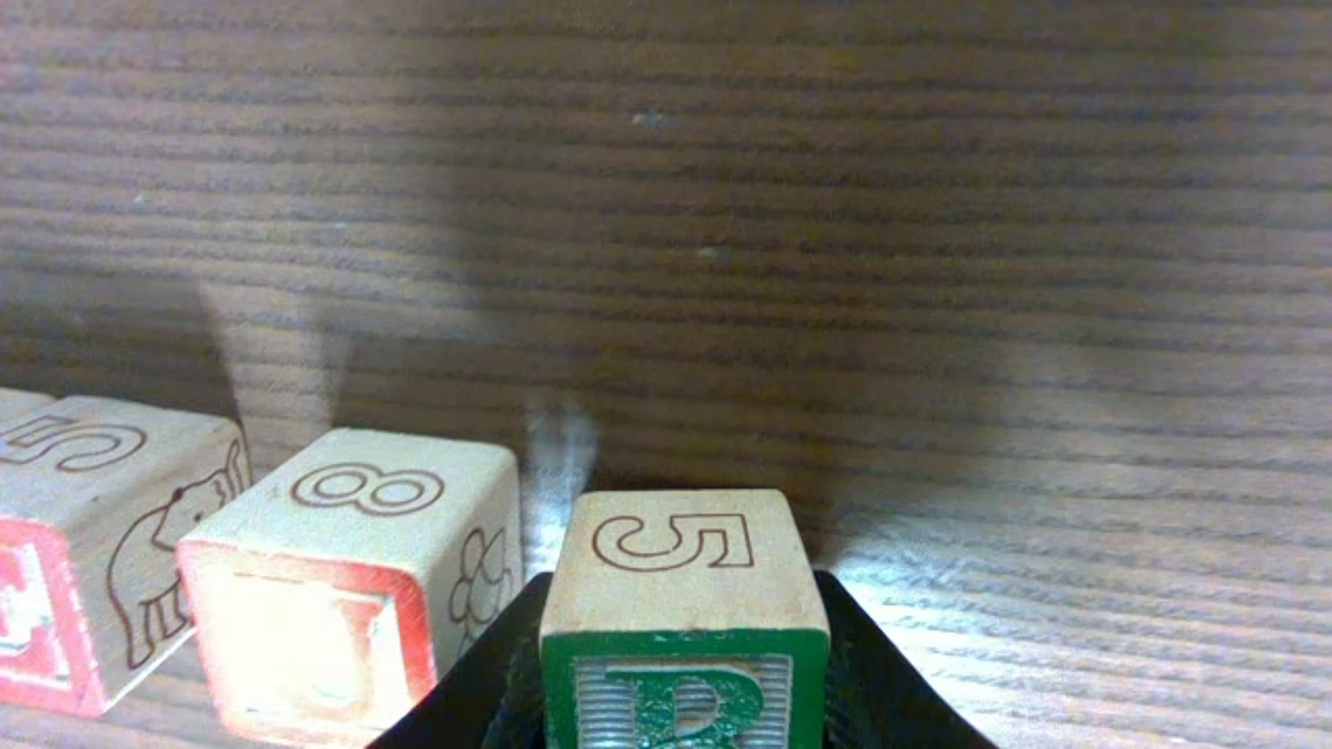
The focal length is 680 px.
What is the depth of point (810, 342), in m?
0.09
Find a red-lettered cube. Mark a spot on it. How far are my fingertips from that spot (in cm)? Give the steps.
Where the fingertips would meet: at (664, 614), depth ≈ 9.5 cm
Red-lettered cube: at (86, 552), depth ≈ 8.1 cm
Ahead = object depth - fingertip depth = 8.1 - 9.5 = -1.4 cm
Right of the fingertips ≈ -7.0 cm
Down from the fingertips ≈ -1.2 cm
Straight-line distance = √(ahead² + right² + down²) = √((-1.4)² + (-7.0)² + (-1.2)²) = 7.2 cm
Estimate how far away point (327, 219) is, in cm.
9.1
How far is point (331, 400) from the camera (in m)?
0.10
